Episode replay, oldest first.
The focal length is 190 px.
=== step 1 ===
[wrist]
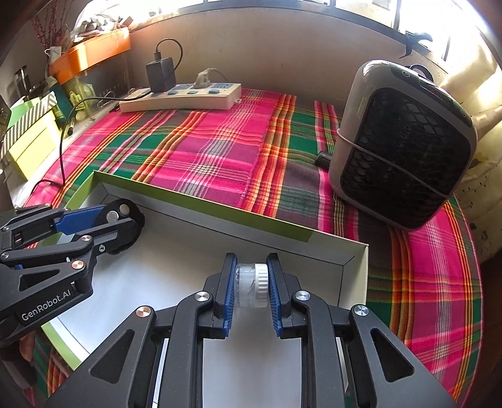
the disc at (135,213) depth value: 13.9 centimeters
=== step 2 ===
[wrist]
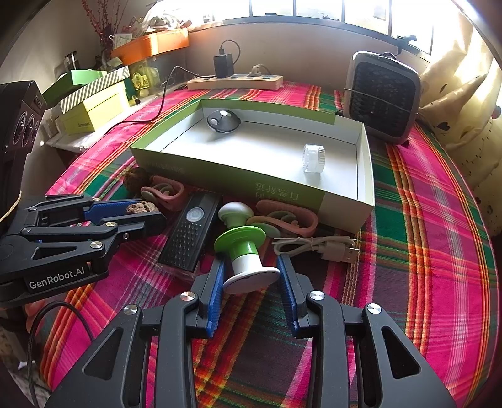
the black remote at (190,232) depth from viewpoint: 12.3 centimeters
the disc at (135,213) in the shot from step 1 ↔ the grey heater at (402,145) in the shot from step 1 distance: 20.8 centimeters
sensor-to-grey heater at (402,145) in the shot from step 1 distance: 9.6 centimeters
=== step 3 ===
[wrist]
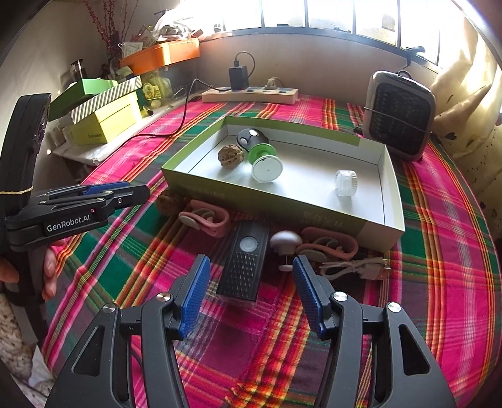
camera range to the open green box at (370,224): 12.7 centimeters
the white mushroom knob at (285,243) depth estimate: 13.8 centimeters
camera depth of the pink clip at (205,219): 16.9 centimeters
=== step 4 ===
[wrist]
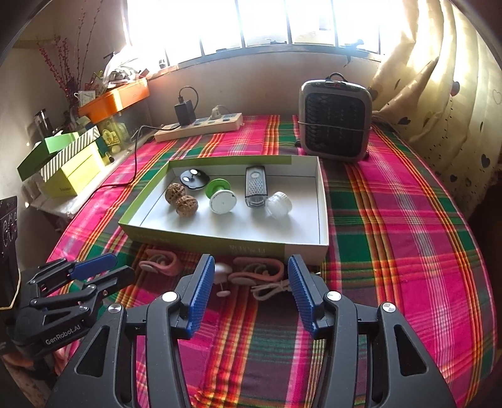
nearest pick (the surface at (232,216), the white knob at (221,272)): The white knob at (221,272)
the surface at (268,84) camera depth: 48.8 centimeters
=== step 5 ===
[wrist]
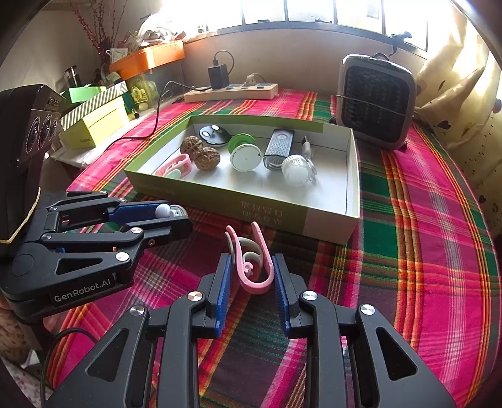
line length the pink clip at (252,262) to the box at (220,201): 6.0 centimeters
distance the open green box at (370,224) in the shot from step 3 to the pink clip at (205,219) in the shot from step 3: 13.8 centimeters
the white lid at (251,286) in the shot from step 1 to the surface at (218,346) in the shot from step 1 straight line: 4.9 centimeters
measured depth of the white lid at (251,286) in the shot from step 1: 9.7 centimeters
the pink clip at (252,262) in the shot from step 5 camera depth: 11.8 centimeters
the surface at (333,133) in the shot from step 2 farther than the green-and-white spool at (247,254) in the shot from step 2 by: 11.3 centimeters
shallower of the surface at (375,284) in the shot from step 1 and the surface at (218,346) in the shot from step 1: The surface at (218,346) in the shot from step 1
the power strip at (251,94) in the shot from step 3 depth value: 41.2 centimeters
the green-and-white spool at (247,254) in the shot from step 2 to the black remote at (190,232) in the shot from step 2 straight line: 4.2 centimeters
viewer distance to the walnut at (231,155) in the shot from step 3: 21.5 centimeters
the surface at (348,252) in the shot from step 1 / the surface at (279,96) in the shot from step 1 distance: 31.8 centimeters
